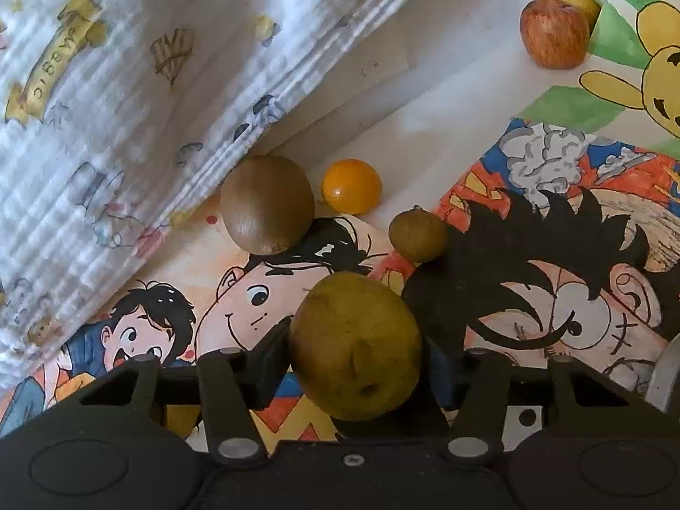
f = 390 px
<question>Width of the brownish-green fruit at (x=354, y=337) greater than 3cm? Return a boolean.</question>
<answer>true</answer>
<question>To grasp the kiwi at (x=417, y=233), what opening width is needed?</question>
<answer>2.8cm</answer>
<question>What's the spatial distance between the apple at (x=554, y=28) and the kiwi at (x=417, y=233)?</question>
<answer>21.4cm</answer>
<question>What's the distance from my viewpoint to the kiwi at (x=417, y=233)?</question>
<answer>18.3cm</answer>
